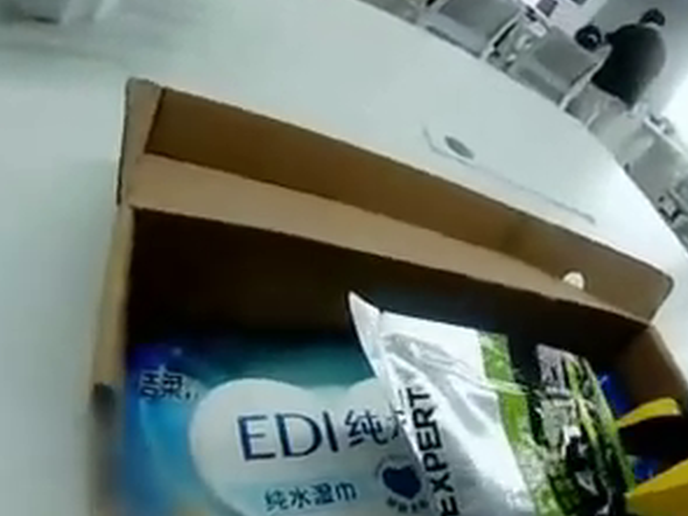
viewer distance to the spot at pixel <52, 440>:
16.2 cm
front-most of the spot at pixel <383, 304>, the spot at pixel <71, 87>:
the spot at pixel <383, 304>
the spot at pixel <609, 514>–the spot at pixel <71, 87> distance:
42.8 cm
